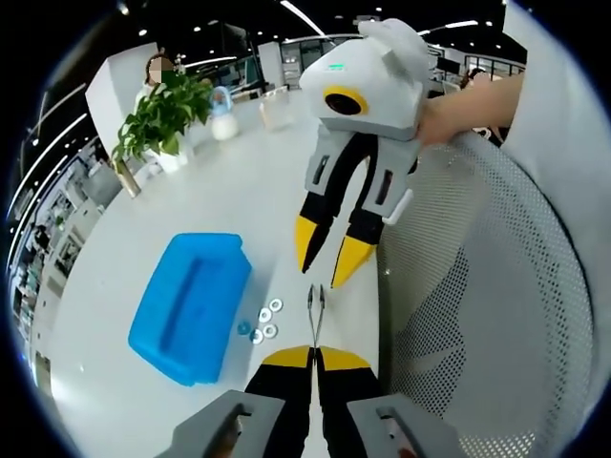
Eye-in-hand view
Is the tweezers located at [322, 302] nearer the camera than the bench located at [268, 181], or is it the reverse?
the tweezers

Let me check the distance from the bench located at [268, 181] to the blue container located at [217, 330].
~29.1 cm

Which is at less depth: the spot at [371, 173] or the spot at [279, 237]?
the spot at [371, 173]

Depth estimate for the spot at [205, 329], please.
~15.6 cm

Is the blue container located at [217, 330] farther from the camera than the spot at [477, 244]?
yes

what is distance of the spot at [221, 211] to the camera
~33.6 cm

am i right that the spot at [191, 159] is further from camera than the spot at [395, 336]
yes

